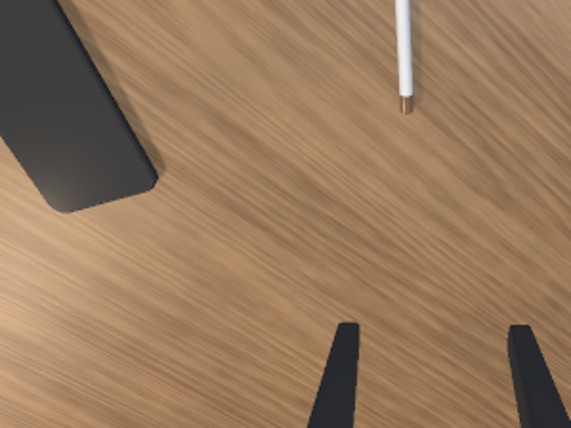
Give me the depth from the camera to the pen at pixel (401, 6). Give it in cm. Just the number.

34.7

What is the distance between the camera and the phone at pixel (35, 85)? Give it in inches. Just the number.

16.1

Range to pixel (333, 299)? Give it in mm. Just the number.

501

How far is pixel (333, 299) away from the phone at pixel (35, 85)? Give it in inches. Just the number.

9.9

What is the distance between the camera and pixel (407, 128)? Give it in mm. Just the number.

404

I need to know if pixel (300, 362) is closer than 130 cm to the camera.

yes

